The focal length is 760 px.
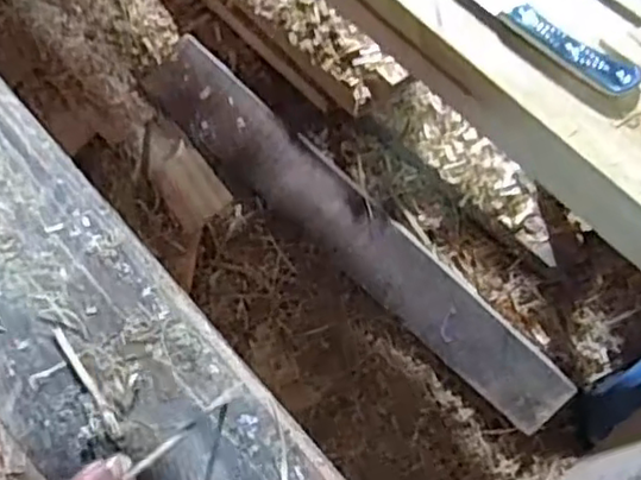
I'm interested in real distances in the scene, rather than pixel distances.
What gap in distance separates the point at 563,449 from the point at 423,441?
0.189m

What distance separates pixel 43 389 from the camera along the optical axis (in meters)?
0.488

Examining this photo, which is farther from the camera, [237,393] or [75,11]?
[75,11]

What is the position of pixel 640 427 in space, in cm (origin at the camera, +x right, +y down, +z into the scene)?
(27.2, 15.9, 64.8)

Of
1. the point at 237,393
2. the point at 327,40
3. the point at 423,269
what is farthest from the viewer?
the point at 423,269

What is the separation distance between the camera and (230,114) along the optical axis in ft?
2.923

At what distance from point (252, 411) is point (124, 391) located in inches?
3.23

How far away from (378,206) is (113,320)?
0.458 meters

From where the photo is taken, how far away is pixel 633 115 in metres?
0.497

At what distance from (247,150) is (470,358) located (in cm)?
35.7

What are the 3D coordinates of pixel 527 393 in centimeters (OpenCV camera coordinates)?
(24.1, 17.9, 88.9)

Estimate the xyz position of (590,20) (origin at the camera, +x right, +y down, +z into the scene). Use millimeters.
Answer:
(180, -146, 508)

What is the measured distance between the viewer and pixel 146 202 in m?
0.938

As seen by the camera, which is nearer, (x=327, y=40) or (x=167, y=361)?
(x=167, y=361)

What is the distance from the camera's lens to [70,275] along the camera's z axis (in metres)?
0.505

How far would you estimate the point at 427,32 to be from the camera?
0.526 metres

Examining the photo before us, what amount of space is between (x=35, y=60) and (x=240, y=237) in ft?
1.093

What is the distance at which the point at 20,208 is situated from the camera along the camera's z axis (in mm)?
518

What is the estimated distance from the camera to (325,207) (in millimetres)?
894

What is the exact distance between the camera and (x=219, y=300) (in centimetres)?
95.5

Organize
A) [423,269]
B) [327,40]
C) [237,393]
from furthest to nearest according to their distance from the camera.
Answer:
[423,269] → [327,40] → [237,393]

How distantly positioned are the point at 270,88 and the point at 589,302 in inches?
18.39

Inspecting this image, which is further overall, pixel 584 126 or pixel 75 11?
pixel 75 11
